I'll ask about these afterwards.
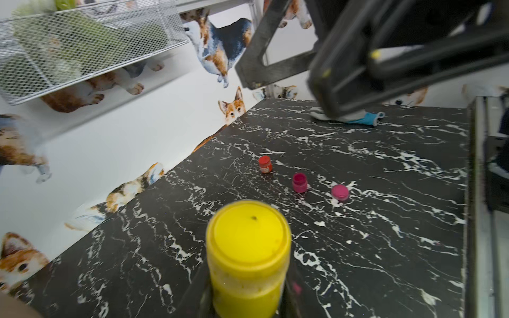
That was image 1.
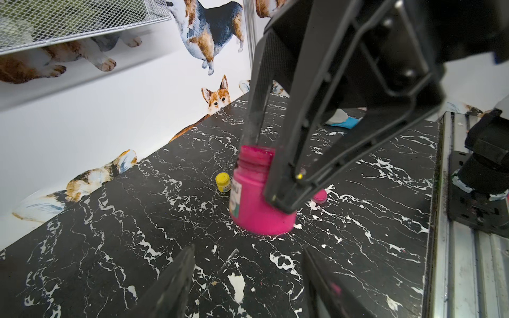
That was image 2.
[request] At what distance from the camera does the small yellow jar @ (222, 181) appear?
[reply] It's 410 mm away.
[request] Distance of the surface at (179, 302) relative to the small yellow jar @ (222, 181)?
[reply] About 347 mm apart.
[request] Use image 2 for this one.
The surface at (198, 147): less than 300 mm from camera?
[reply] no
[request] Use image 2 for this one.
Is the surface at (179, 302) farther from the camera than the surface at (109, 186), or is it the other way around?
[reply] It's the surface at (109, 186).
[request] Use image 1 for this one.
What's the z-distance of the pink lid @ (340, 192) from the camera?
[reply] It's roughly 379 mm from the lens.
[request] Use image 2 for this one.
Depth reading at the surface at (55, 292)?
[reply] Maybe 317 mm.
